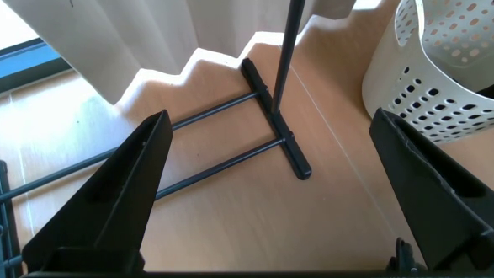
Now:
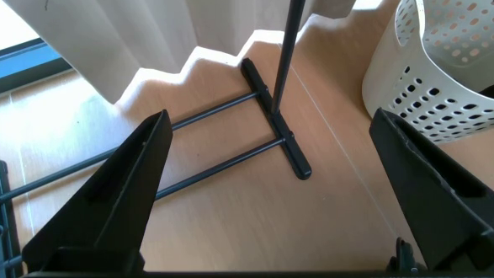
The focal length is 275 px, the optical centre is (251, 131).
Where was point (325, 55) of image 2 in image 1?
[325, 55]
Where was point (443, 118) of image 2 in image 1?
[442, 118]
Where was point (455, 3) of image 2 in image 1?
[455, 4]
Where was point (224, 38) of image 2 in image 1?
[225, 39]
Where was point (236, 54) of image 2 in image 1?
[236, 56]
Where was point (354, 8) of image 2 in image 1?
[354, 8]
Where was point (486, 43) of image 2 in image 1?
[485, 43]
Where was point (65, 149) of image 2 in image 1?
[65, 149]
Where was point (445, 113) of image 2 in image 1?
[445, 113]
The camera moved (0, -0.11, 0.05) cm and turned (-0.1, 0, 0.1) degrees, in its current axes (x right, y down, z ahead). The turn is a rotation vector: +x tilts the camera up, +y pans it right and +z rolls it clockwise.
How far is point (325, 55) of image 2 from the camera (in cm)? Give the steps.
In image 1: (325, 55)
Lens distortion: small
Without the rotation = (325, 55) rotated by (0.1, 0, -0.1) degrees = (325, 54)
Parallax in y = 54 − 55 = -1 px, too small to triangulate
Depth ≈ 91.6 cm
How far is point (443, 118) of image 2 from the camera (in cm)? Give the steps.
In image 1: (442, 118)
Lens distortion: small
Without the rotation = (442, 118) rotated by (0.1, 0, -0.1) degrees = (442, 117)
Parallax in x = 442 − 443 = -1 px, too small to triangulate
Depth ≈ 60.6 cm
